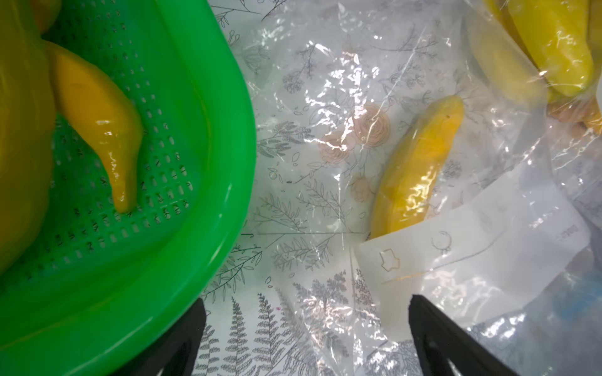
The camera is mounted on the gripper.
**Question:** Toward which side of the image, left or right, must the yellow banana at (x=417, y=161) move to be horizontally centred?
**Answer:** left

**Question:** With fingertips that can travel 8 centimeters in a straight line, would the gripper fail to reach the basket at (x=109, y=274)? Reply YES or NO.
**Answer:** YES

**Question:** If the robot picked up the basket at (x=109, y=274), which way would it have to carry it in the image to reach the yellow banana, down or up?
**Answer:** up

